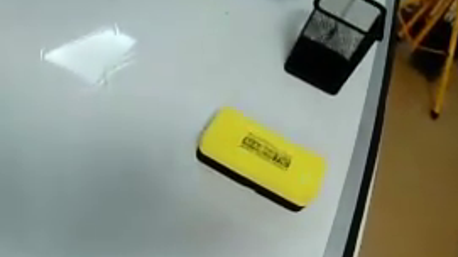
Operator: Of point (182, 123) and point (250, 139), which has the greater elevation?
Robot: It's point (250, 139).
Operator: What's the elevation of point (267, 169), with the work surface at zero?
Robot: It's 2 cm up.
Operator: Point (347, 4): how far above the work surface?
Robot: Its height is 8 cm.
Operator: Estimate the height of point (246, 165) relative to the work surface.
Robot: Its height is 2 cm.
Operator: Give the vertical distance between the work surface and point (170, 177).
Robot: Its height is 0 cm.
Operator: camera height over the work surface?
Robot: It's 28 cm up.
